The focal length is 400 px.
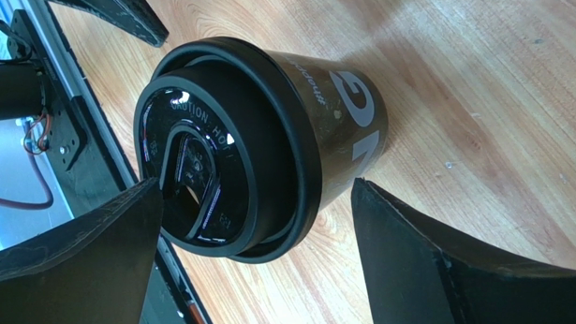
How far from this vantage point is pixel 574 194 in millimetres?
175

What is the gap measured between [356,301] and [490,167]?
4.58 inches

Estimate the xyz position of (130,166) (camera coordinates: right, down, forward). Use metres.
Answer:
(-0.155, 0.004, 0.387)

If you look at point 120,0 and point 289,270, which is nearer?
point 120,0

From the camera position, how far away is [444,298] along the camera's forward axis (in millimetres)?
79

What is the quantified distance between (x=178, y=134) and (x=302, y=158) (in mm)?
49

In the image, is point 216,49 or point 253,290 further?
point 253,290

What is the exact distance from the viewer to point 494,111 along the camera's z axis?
18.5 centimetres

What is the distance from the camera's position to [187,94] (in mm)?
140

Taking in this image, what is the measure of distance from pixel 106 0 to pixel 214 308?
28.0 centimetres

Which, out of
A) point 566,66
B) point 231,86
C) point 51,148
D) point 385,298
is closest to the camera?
point 385,298

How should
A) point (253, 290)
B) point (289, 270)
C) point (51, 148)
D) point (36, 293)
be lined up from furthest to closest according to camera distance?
point (51, 148)
point (253, 290)
point (289, 270)
point (36, 293)

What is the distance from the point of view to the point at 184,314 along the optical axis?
381mm

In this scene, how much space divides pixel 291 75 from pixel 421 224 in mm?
70

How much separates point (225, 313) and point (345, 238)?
5.86 inches

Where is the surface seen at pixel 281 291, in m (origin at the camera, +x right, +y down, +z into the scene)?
(-0.005, 0.092, 0.293)

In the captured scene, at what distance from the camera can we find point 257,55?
13.8cm

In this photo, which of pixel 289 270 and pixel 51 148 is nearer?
pixel 289 270

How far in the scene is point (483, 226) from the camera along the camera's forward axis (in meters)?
0.199

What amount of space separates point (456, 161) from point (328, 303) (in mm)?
128

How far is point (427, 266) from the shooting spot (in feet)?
0.281

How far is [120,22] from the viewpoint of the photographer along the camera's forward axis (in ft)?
0.479

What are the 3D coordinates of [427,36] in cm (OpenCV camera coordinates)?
(6.6, -6.0, 19.4)
